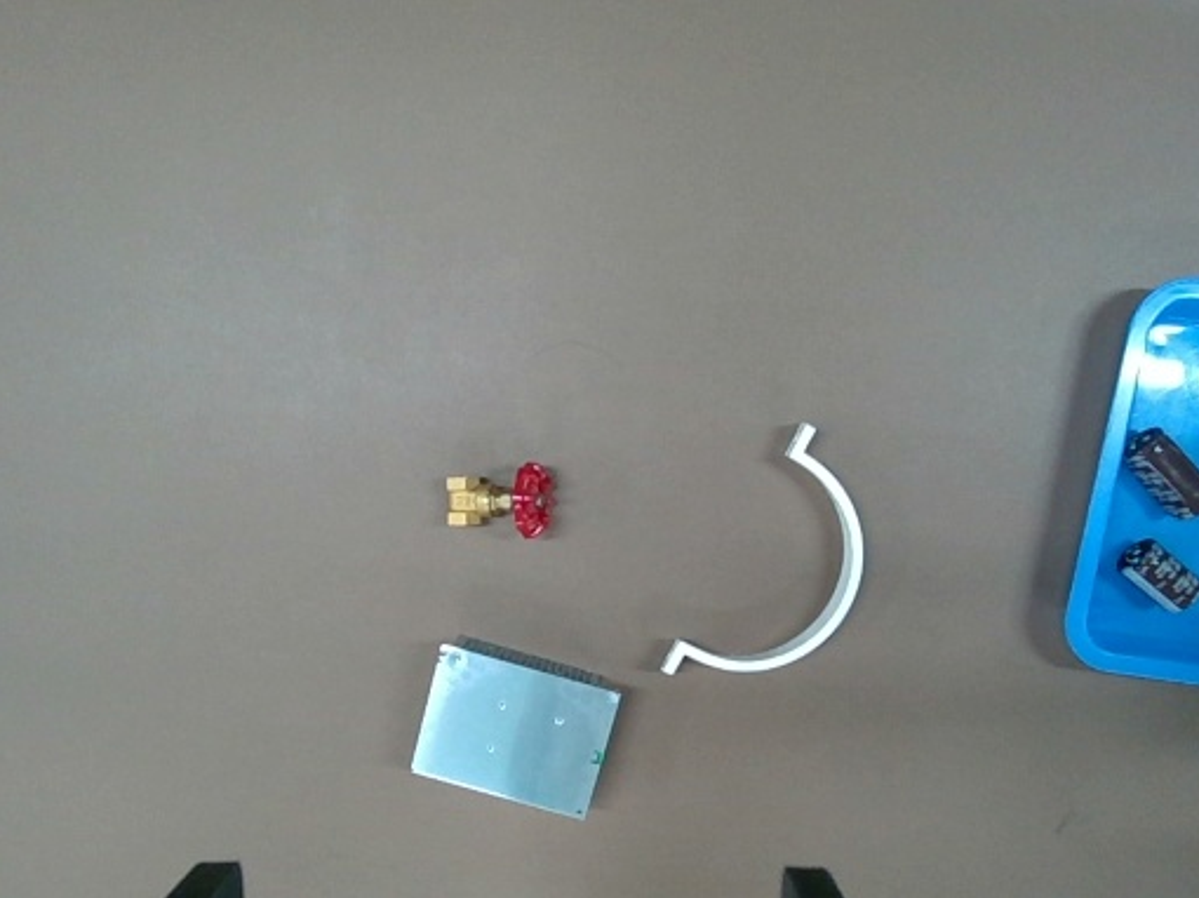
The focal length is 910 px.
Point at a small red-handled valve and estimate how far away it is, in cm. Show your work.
Pixel: (476, 501)
Endpoints: (450, 499), (553, 499)
Size in the image = 553 - 450 = 103 px
True size ≈ 7.2 cm
Depth = focal length × true size / size in the image = 910 × 7.2 / 103 = 63.6 cm
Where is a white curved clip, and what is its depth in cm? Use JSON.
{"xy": [852, 572], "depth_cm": 63.0}
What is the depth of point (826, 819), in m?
0.677
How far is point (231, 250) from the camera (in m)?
0.640
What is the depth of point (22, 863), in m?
0.717
